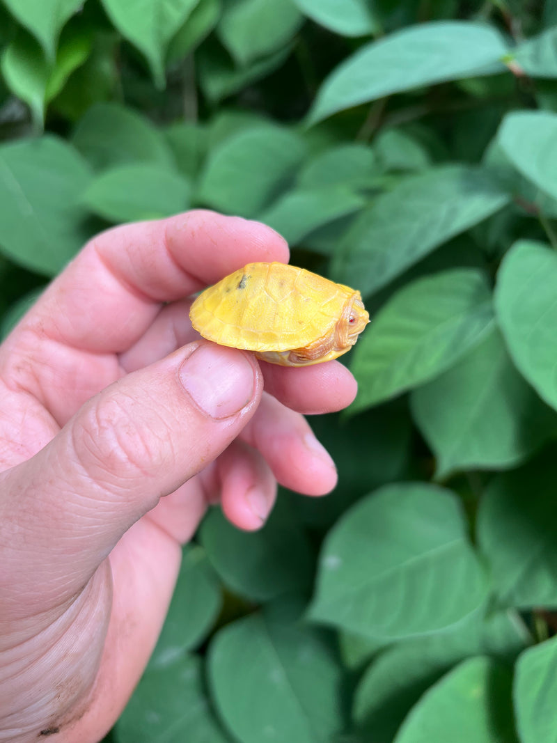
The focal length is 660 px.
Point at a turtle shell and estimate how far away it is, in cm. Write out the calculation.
Pixel: (276, 312)
Endpoints: (191, 309), (366, 313)
Size in the image = sqrt((366 - 191)**2 + (313 - 309)**2) = 175 px
True size ~ 3.2 cm
Distance = focal length * true size / size in the image = 660 * 3.2 / 175 = 12.1 cm
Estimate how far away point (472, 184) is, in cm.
15.2
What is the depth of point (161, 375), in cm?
10.9
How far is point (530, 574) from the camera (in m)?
0.150
